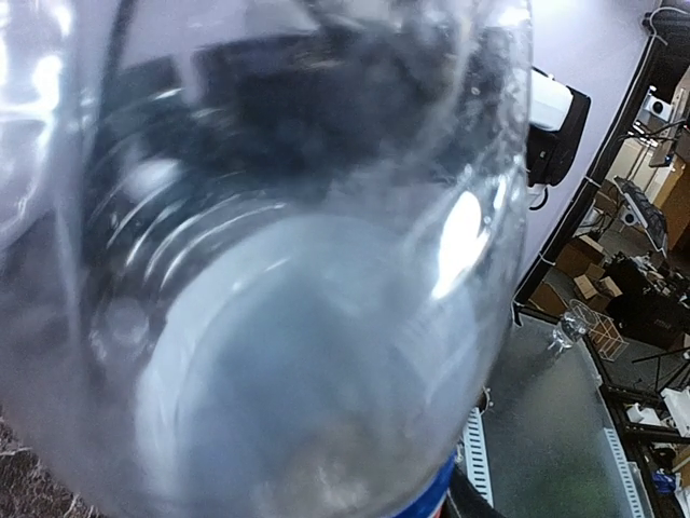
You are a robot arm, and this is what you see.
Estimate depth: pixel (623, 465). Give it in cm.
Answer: 48.8 centimetres
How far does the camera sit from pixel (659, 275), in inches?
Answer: 105.7 inches
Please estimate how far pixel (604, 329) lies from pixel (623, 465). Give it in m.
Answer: 2.349 metres
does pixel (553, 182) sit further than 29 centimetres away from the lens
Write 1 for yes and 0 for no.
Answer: 1
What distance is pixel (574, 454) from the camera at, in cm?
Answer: 49.8 centimetres
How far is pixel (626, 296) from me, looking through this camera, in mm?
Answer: 2657 millimetres
